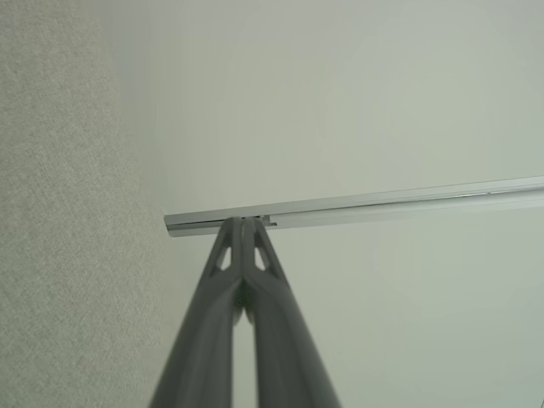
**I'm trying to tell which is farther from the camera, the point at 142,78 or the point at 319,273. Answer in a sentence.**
Of the point at 142,78 and the point at 319,273, the one farther from the camera is the point at 319,273.

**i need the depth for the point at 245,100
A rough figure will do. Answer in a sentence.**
The camera is separated from the point at 245,100 by 65 centimetres.

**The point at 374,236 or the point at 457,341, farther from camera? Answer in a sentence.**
Out of the point at 374,236 and the point at 457,341, the one further from the camera is the point at 457,341.

